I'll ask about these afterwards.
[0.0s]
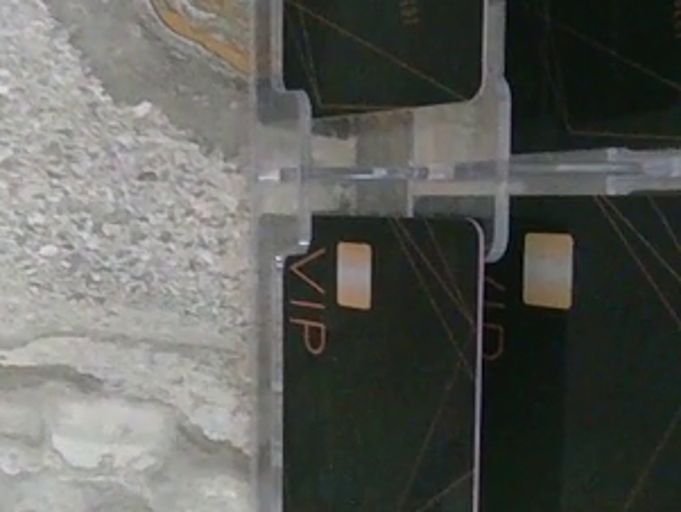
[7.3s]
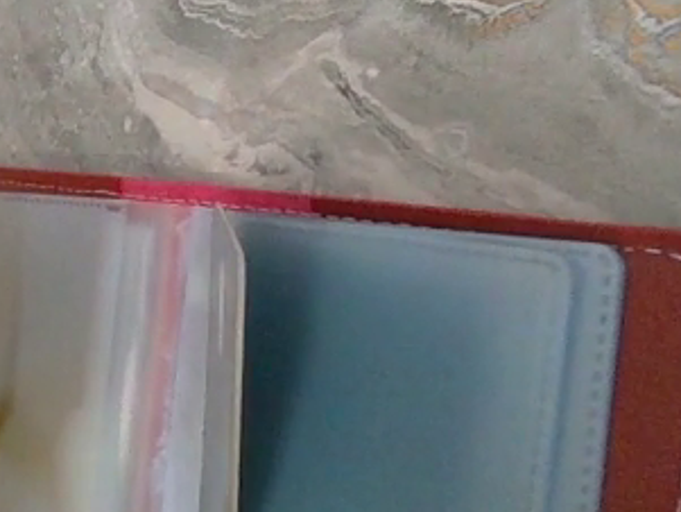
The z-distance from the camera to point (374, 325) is 0.117 meters.
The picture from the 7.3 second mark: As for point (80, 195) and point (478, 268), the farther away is point (80, 195).
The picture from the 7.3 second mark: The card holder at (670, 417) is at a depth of 0.099 meters.
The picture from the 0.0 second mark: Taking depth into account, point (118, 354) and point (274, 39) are 0.069 meters apart.
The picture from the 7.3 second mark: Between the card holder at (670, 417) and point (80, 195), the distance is 0.107 meters.
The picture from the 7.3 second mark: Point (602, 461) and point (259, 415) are 0.048 meters apart.
